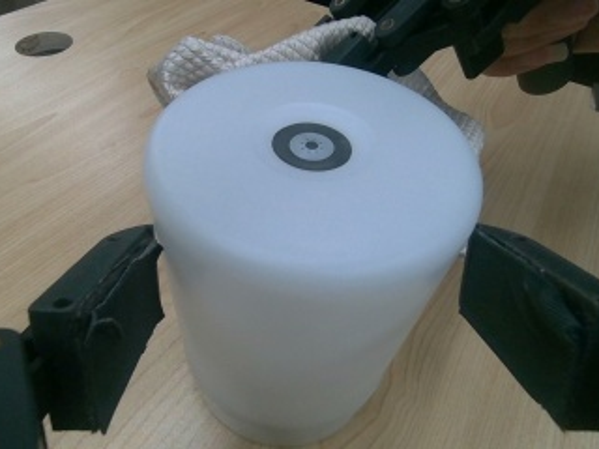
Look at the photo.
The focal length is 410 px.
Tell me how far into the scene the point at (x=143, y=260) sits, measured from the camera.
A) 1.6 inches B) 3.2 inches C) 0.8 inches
B) 3.2 inches
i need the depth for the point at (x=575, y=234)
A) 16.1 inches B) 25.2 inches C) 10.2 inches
C) 10.2 inches
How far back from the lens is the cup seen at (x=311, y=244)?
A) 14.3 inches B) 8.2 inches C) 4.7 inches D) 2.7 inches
D) 2.7 inches
